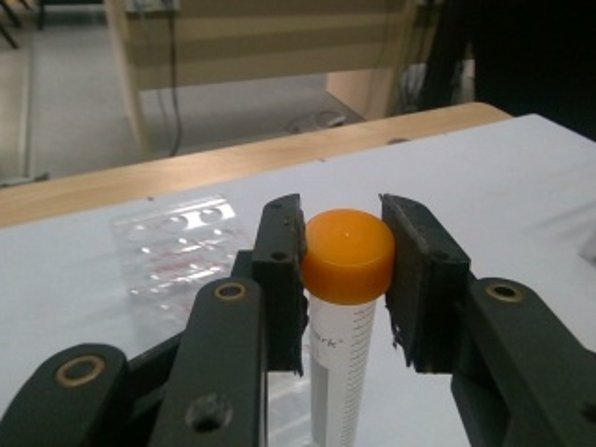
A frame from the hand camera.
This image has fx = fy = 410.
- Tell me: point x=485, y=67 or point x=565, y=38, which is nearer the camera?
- point x=565, y=38
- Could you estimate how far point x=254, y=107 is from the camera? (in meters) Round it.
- approx. 2.2m
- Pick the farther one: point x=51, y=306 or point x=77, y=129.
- point x=77, y=129
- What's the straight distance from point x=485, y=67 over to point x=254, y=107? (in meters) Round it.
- approx. 1.2m
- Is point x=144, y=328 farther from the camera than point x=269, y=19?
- no
